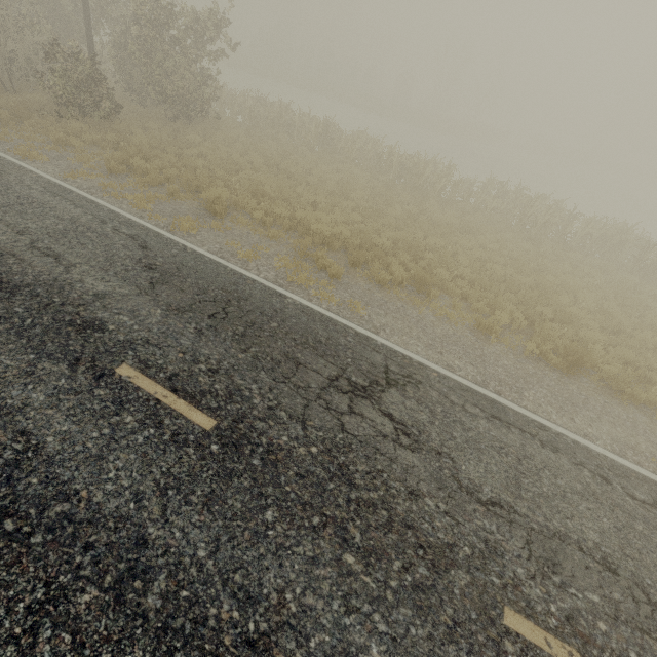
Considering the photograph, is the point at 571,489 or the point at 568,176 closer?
the point at 571,489

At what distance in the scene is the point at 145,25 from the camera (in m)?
13.4

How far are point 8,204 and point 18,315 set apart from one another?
14.2ft

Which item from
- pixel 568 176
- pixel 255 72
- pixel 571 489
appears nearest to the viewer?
pixel 571 489

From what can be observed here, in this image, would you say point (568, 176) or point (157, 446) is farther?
point (568, 176)

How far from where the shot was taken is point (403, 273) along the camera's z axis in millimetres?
9242

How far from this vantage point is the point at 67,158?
10.7 meters

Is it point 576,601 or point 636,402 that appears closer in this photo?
point 576,601

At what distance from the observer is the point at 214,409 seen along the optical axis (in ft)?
15.6

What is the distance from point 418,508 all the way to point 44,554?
13.5ft

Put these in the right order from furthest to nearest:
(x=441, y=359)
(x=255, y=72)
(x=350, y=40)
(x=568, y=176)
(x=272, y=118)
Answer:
(x=350, y=40), (x=255, y=72), (x=568, y=176), (x=272, y=118), (x=441, y=359)

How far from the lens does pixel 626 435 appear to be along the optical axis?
6.75m

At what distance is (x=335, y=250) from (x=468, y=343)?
4759mm

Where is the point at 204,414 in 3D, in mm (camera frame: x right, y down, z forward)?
(-1758, 1218, 4668)

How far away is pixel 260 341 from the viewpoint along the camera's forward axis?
6070 millimetres

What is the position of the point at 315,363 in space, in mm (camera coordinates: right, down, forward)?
(-233, 643, 5961)

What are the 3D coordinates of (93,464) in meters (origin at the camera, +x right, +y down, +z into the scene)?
(-2.77, 1.60, 3.88)

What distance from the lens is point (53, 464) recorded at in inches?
149

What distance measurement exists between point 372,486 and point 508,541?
6.17ft

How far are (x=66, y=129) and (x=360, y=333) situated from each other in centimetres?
1375
